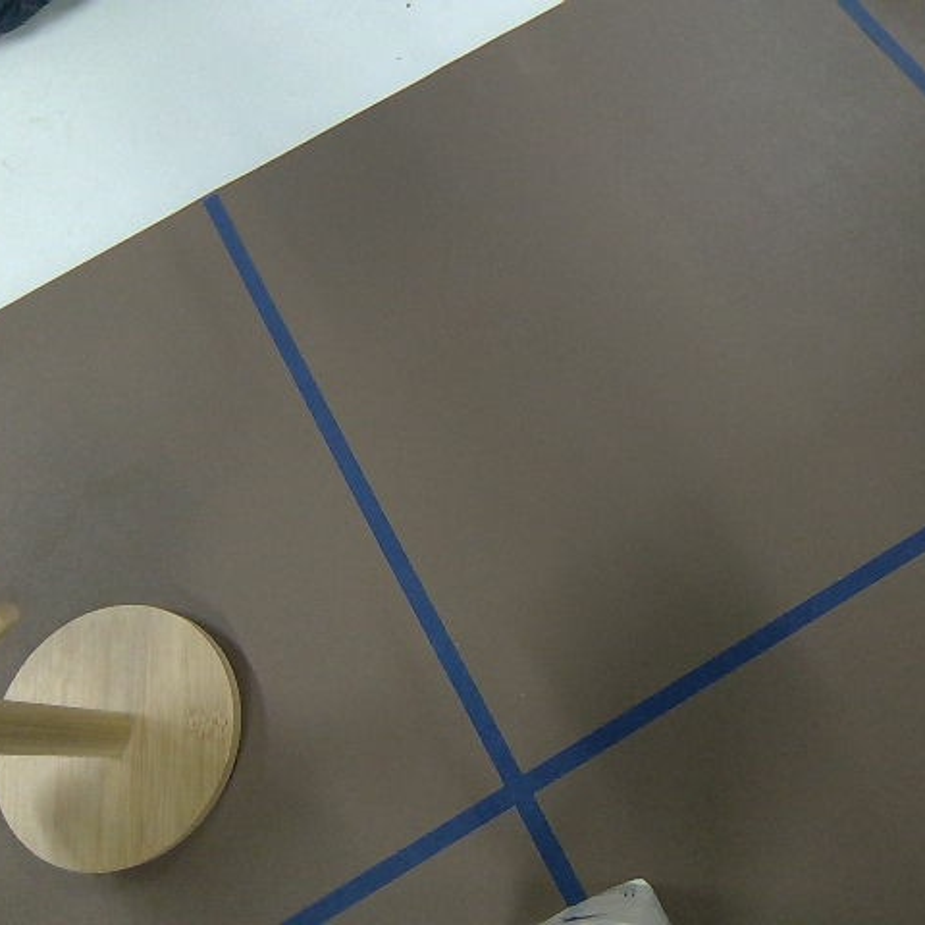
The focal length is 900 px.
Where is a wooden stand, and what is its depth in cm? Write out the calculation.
Position in the image: (112, 737)
Opposite edges: (92, 613), (92, 872)
Apparent size = 872 − 613 = 259 px
Real size ≈ 12.5 cm
Depth = focal length × real size / apparent size = 900 × 12.5 / 259 = 43.4 cm
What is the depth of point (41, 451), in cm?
51.4
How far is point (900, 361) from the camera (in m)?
0.472
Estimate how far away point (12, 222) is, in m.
0.692
